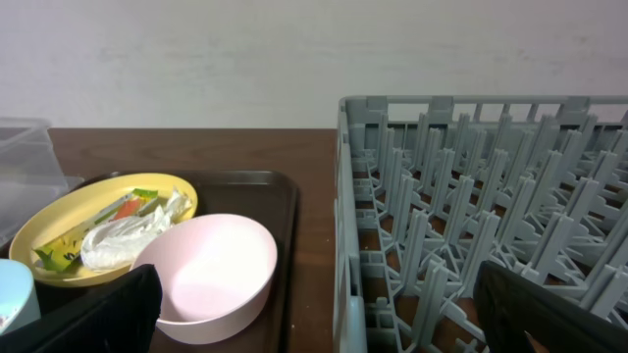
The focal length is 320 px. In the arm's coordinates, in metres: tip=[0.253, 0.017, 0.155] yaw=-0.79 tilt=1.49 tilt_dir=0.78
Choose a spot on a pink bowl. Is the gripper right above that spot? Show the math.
Pink bowl: at (212, 256)
Where the gripper would land: below the image
Error right in the image ≈ -0.102 m
Error up in the image ≈ 0.163 m
Image right, in the arm's axes = (cos(yaw), sin(yaw)) = (cos(-0.79), sin(-0.79)) = (0.704, -0.710)
Image up, in the arm's axes = (-sin(yaw), cos(yaw)) = (0.710, 0.704)
Move = error right * image right + error up * image up = -0.102 * (0.704, -0.710) + 0.163 * (0.710, 0.704) = (0.044, 0.187) m
Goal = tip + move = (0.253, 0.017) + (0.044, 0.187) = (0.297, 0.204) m
Distance to move = sqrt(0.044^2 + 0.187^2) = 0.192 m
Lined up (within 0.02 m)? 0.192 >= 0.02, so no
